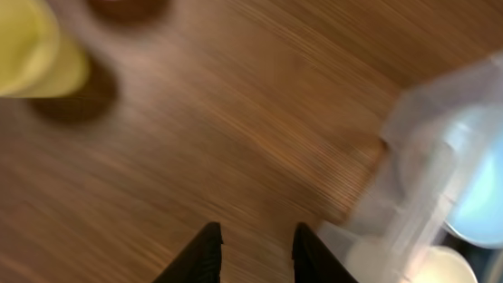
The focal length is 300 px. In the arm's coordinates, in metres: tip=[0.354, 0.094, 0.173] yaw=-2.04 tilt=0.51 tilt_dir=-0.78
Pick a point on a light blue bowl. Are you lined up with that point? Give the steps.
Light blue bowl: pixel (496, 213)
Where the gripper would land: (227, 172)
Gap right in the picture ≈ 0.257 m
Gap up in the picture ≈ -0.039 m
Picture right, in the arm's axes = (cos(yaw), sin(yaw)) = (cos(-2.04), sin(-2.04)) = (-0.452, -0.892)
Picture up, in the arm's axes = (-sin(yaw), cos(yaw)) = (0.892, -0.452)
Move = gap right × picture right + gap up × picture up = 0.257 × (-0.452, -0.892) + (-0.039) × (0.892, -0.452) = (-0.151, -0.212) m
Target = tip + move = (0.354, 0.094) + (-0.151, -0.212) = (0.203, -0.118) m
Length of the move = √((-0.151)² + (-0.212)²) = 0.260 m
Lined up (within 0.02 m)? 0.260 ≥ 0.02, so no
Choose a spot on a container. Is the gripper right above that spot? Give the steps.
Container: pixel (437, 177)
Where the gripper would land: (227, 172)
Gap right in the picture ≈ 0.120 m
Gap up in the picture ≈ 0.009 m
Picture right, in the arm's axes = (cos(yaw), sin(yaw)) = (cos(-2.04), sin(-2.04)) = (-0.452, -0.892)
Picture up, in the arm's axes = (-sin(yaw), cos(yaw)) = (0.892, -0.452)
Move = gap right × picture right + gap up × picture up = 0.120 × (-0.452, -0.892) + 0.009 × (0.892, -0.452) = (-0.046, -0.111) m
Target = tip + move = (0.354, 0.094) + (-0.046, -0.111) = (0.308, -0.017) m
Length of the move = √((-0.046)² + (-0.111)²) = 0.120 m
Lined up (within 0.02 m)? 0.120 ≥ 0.02, so no
